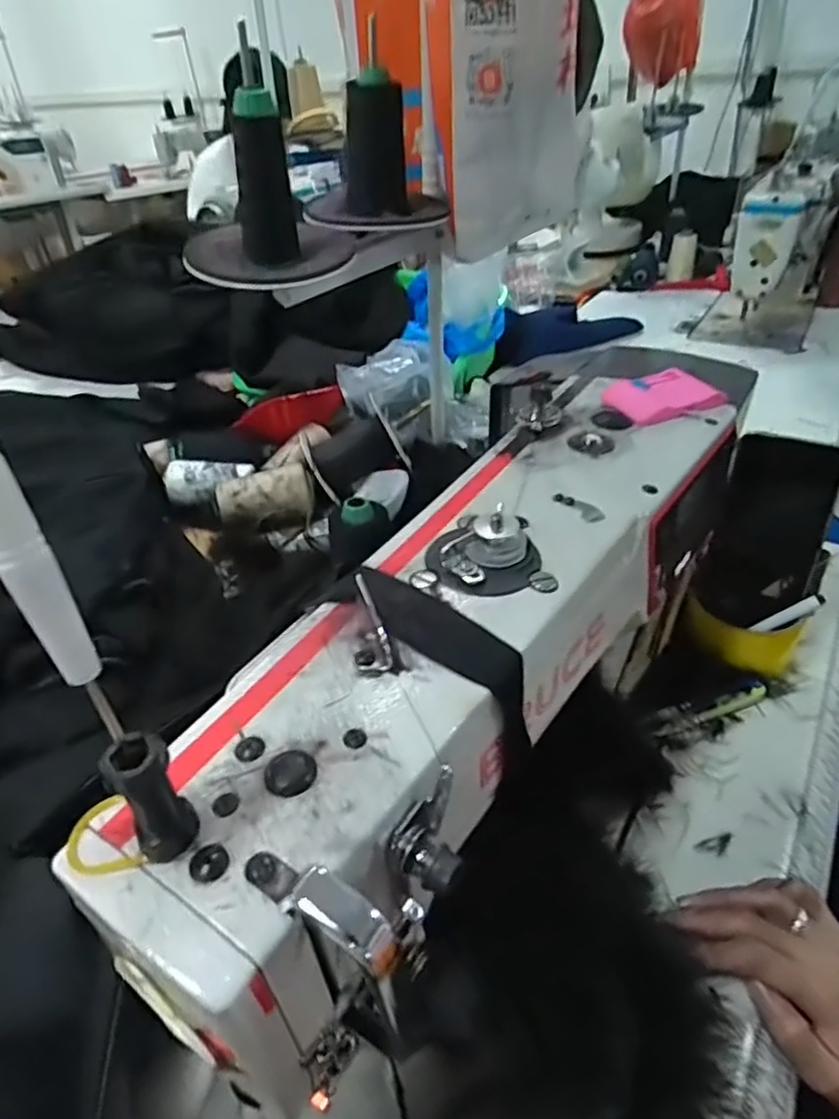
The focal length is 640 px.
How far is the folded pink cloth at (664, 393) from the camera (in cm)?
42.8
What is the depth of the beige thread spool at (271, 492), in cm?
71.8
